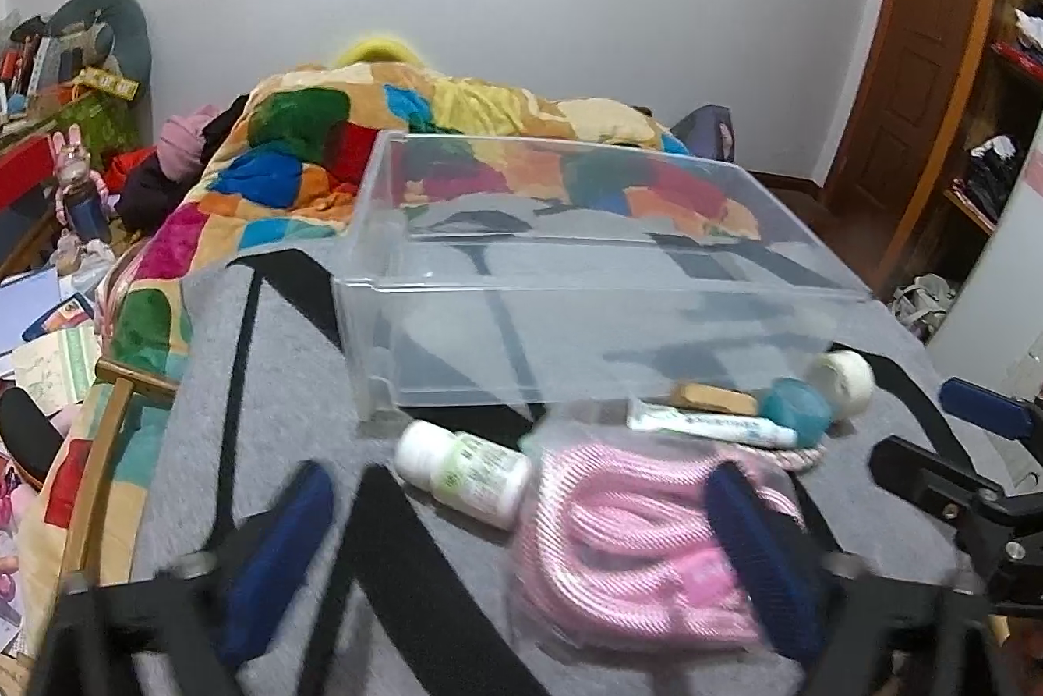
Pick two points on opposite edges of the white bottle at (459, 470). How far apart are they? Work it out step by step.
Real span: about 2.8 cm
Edge pixels: (446, 506), (472, 435)
Apparent span = sqrt((472 - 446)^2 + (506 - 435)^2) = 76 px
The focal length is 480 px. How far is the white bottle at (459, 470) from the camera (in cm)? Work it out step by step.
Distance from the camera = focal length * real span / apparent span = 480 * 2.8 / 76 = 17.7 cm
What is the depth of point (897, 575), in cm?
15.6
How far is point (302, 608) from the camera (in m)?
0.14
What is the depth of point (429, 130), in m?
0.74
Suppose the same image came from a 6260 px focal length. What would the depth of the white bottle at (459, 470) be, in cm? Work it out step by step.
Distance from the camera = focal length * real span / apparent span = 6260 * 2.8 / 76 = 230.6 cm
